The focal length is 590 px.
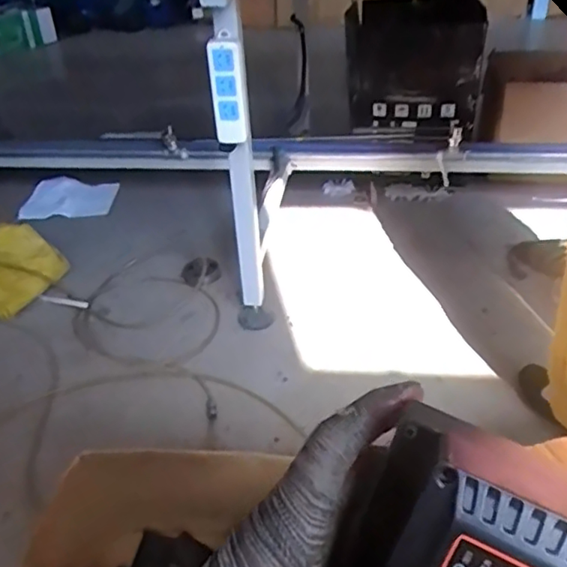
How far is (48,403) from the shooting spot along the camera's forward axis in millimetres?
1143

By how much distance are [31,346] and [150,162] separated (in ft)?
1.922

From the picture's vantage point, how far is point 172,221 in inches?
60.42

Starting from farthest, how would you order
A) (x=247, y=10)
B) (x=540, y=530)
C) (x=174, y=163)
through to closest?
(x=247, y=10) > (x=174, y=163) > (x=540, y=530)

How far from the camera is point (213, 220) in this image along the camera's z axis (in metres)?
1.432

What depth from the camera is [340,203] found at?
1.664 m

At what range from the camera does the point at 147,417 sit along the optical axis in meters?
1.135

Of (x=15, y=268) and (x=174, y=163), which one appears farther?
(x=174, y=163)

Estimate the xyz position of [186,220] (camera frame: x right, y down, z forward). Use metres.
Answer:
(-0.250, -0.163, 1.519)

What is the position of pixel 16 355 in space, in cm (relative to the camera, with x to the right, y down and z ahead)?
(-62.4, 16.9, 137.8)

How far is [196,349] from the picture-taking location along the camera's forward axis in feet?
4.144

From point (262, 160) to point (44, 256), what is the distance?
602mm

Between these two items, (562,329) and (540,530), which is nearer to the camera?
(540,530)

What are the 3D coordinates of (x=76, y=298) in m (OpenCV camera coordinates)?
(-0.501, 0.035, 1.431)

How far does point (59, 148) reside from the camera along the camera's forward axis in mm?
1629

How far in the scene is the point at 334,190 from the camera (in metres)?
1.673

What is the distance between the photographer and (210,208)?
1459 mm

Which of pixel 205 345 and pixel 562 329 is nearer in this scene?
pixel 562 329

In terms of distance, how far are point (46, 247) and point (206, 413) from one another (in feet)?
2.243

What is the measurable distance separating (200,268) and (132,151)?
0.461m

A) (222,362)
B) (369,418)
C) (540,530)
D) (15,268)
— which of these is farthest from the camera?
(15,268)

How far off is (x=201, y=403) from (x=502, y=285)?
27.02 inches

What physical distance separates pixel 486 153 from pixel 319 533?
1339 mm
